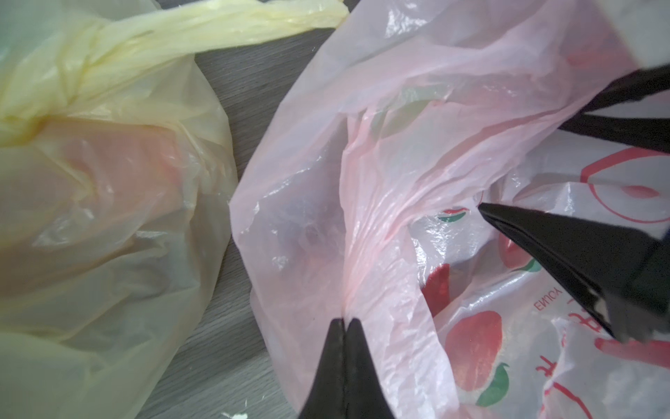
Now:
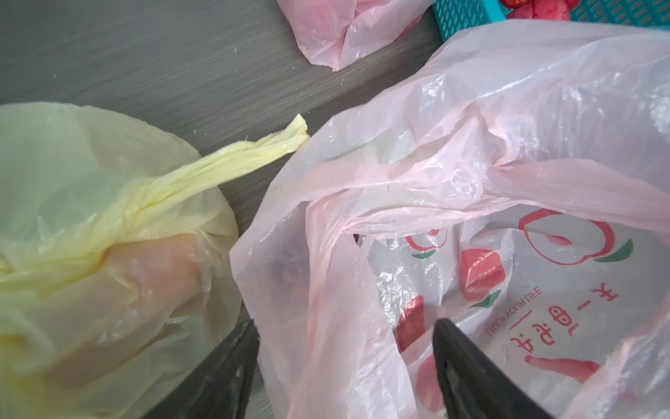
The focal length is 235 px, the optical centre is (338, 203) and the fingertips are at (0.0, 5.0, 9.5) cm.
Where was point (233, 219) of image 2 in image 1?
[227, 129]
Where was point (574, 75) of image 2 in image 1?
out of view
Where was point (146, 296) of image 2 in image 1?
[103, 195]
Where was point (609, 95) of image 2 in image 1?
out of view
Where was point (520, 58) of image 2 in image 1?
out of view
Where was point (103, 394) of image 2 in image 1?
[45, 308]
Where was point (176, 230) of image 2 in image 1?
[148, 117]
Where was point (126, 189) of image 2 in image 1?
[59, 21]
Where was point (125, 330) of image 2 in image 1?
[75, 234]
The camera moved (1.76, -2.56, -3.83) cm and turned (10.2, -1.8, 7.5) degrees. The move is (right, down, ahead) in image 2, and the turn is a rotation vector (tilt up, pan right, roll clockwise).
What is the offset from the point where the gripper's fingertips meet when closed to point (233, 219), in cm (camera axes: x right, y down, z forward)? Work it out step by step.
In image 1: (227, 129)
Lens distortion: small, but non-square pixels can throw off triangulation
Depth by eye: about 23.2 cm
Right of the camera = (x - centre x) * depth / focal length = (233 - 338) * 23.2 / 235 = -10.4 cm
Down from the camera = (y - centre y) * depth / focal length = (219 - 203) * 23.2 / 235 = 1.6 cm
From the fingertips = (right, down, depth) - fingertips = (-10.4, 1.6, 23.2) - (0.0, 5.0, 9.5) = (-10.4, -3.4, 13.7) cm
Would the fingertips close on that exact spot? no
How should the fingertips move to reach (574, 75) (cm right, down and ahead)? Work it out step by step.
In image 1: out of view, so can't triangulate
Depth by eye: about 13.4 cm
Right of the camera: about 13.5 cm
Down from the camera: about -6.9 cm
From the fingertips = (right, down, depth) - fingertips = (13.5, -6.9, 13.4) - (0.0, 5.0, 9.5) = (13.5, -11.9, 3.9) cm
Would the fingertips close on that exact spot? no
